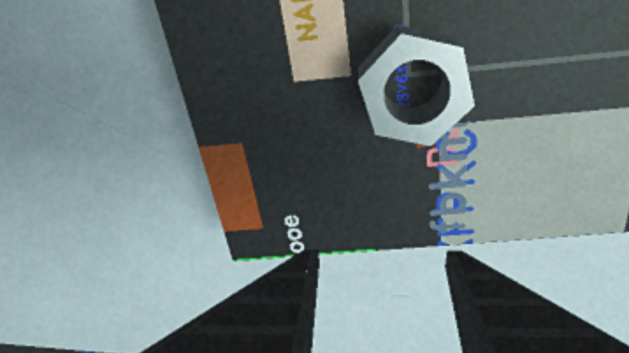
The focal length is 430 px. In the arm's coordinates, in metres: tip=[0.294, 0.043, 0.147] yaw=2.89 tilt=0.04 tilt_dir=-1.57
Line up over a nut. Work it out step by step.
Nut: at (436, 108)
Where the gripper would land: (374, 144)
Offset right in the image ≈ 0.019 m
Offset up in the image ≈ 0.017 m
Image right, in the arm's axes = (cos(yaw), sin(yaw)) = (cos(2.89), sin(2.89)) = (-0.969, 0.249)
Image up, in the arm's axes = (-sin(yaw), cos(yaw)) = (-0.249, -0.969)
Move = offset right × image right + offset up × image up = 0.019 × (-0.969, 0.249) + 0.017 × (-0.249, -0.969) = (-0.023, -0.012) m
Target = tip + move = (0.294, 0.043) + (-0.023, -0.012) = (0.271, 0.031) m
Length of the move = √((-0.023)² + (-0.012)²) = 0.026 m
Lined up before moving (within 0.02 m)? 0.026 ≥ 0.02, so no
